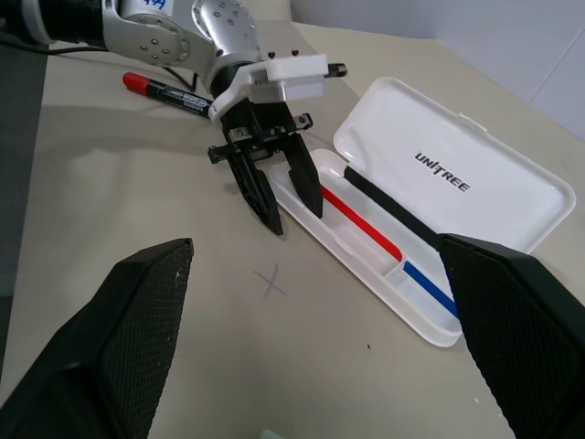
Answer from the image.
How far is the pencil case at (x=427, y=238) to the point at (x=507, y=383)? My estimate is 24.2 cm.
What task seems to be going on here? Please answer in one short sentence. A robot arm seems to be placing items into, or taking them out of, an open white case.
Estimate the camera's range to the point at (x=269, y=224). Approximately 28.4 cm.
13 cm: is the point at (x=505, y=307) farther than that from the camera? no
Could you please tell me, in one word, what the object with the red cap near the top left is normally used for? Writing
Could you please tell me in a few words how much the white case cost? Sorry, the photo can't tell.
